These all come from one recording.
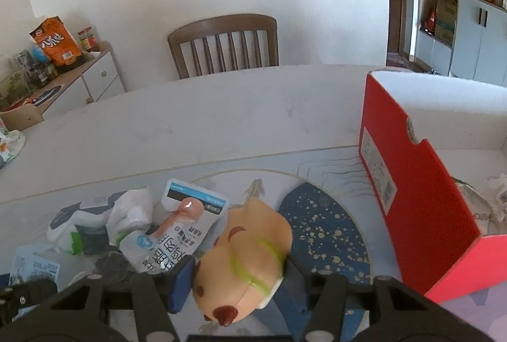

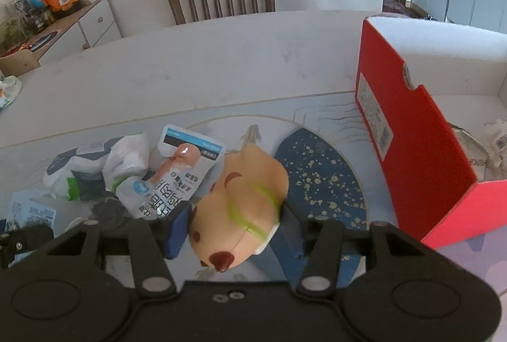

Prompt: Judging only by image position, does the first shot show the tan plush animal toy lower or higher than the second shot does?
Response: lower

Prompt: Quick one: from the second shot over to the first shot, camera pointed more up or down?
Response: up

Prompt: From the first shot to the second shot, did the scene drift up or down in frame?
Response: up

